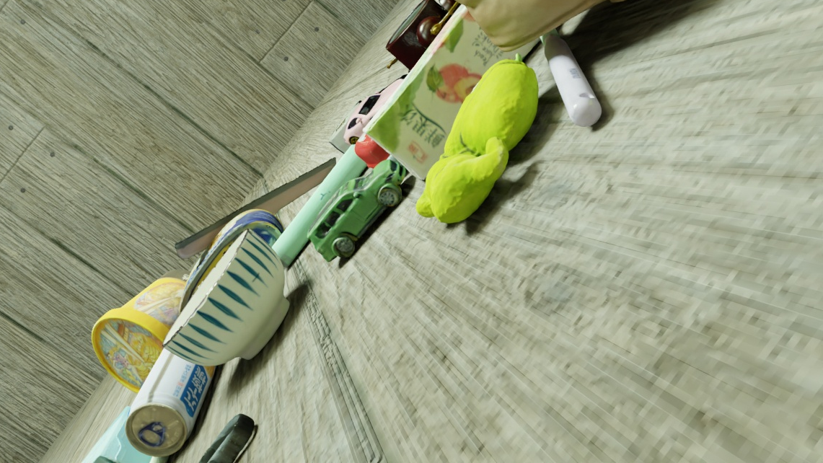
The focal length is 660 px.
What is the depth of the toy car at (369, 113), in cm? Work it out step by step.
Edge pixels: (402, 76), (350, 144)
Real span: about 10.0 cm
Span in pixels = sqrt((402 - 350)^2 + (144 - 76)^2) = 86 px
Depth = focal length * real span / span in pixels = 660 * 10.0 / 86 = 76.7 cm
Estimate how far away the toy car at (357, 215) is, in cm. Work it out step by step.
Edge pixels: (399, 163), (318, 252)
Real span: about 8.9 cm
Span in pixels = sqrt((399 - 318)^2 + (252 - 163)^2) = 120 px
Depth = focal length * real span / span in pixels = 660 * 8.9 / 120 = 49.0 cm
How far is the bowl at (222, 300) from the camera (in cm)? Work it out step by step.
Edge pixels: (274, 250), (187, 361)
Real span: about 11.6 cm
Span in pixels = sqrt((274 - 187)^2 + (361 - 250)^2) = 141 px
Depth = focal length * real span / span in pixels = 660 * 11.6 / 141 = 54.3 cm
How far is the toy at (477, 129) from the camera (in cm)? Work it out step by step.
Edge pixels: (519, 56), (425, 217)
Real span: about 9.6 cm
Span in pixels = sqrt((519 - 425)^2 + (217 - 56)^2) = 186 px
Depth = focal length * real span / span in pixels = 660 * 9.6 / 186 = 34.1 cm
